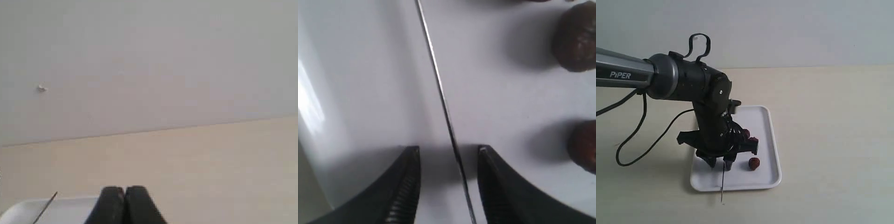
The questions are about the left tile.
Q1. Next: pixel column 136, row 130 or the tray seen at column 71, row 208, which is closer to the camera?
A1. tray seen at column 71, row 208

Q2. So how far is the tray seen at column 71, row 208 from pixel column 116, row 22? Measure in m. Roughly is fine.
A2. 0.34

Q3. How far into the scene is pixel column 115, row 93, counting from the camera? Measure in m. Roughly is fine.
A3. 0.74

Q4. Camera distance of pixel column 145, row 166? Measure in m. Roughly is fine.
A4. 0.62

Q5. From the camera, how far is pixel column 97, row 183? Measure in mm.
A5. 591

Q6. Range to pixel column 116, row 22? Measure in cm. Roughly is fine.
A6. 68

